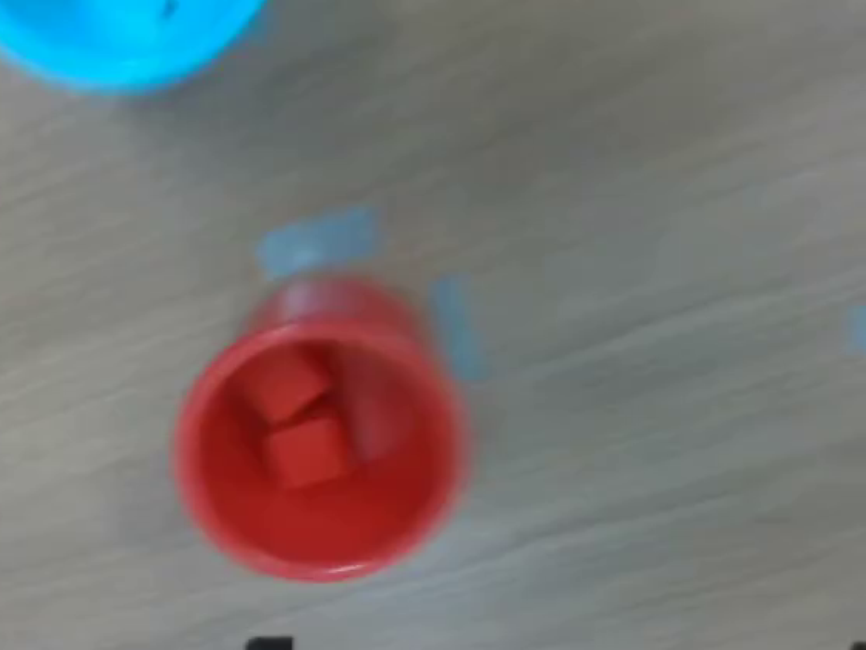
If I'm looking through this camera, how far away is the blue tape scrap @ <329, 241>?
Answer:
Approximately 35.0 cm.
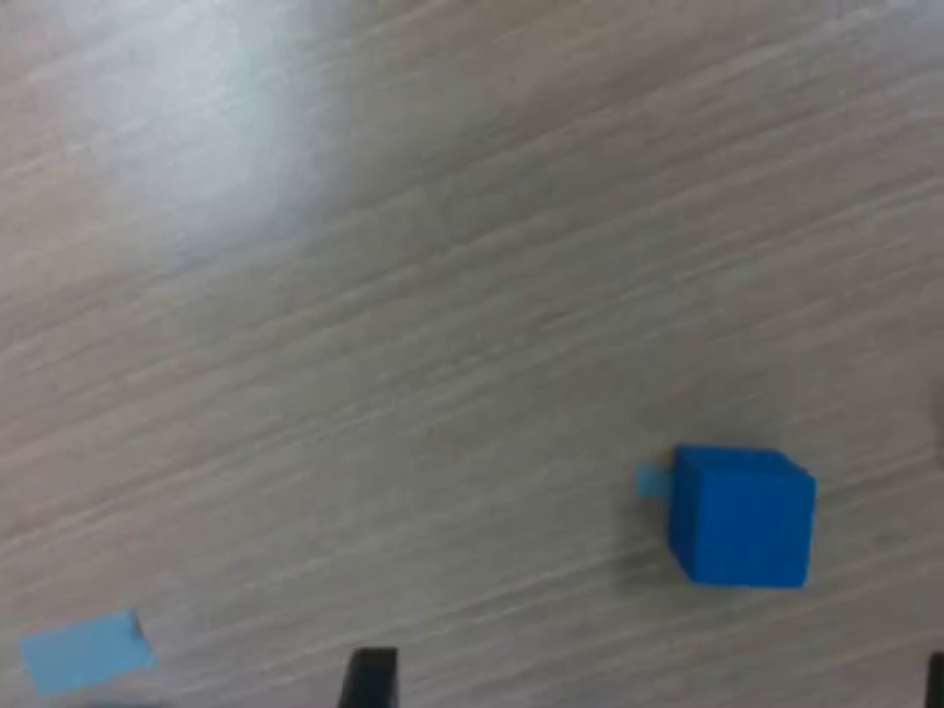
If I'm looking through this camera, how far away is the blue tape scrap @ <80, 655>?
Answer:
Approximately 23.8 cm.
